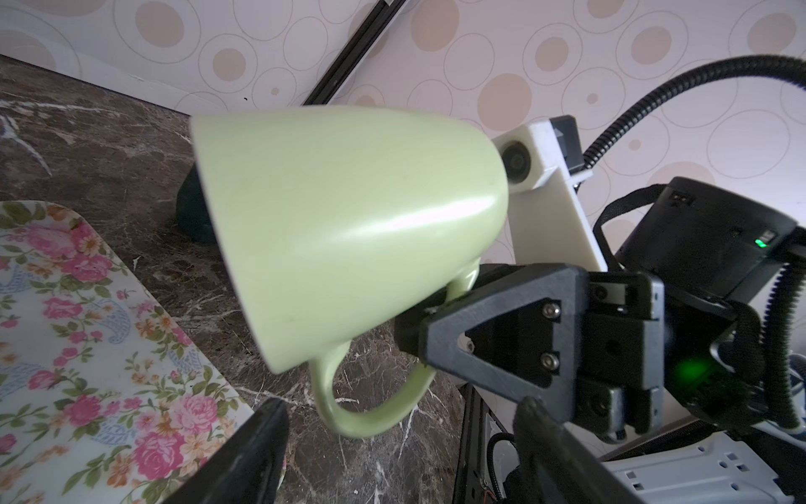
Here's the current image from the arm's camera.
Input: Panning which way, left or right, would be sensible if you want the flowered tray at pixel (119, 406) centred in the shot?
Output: Left
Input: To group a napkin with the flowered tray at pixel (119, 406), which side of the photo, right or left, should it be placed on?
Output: Left
